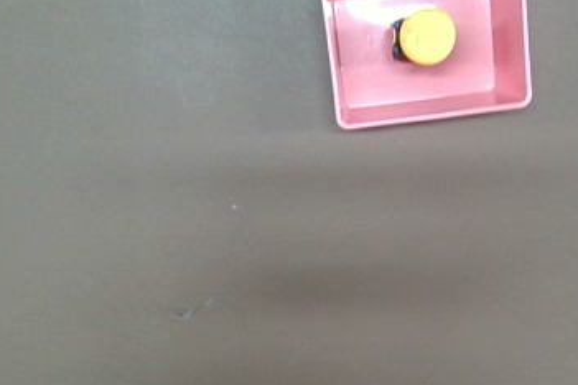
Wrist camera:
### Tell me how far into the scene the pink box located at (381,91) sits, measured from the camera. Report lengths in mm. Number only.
532

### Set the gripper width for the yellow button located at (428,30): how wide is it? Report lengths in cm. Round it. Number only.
4

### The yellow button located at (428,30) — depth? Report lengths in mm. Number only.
441

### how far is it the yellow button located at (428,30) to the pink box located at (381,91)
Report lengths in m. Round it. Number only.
0.10

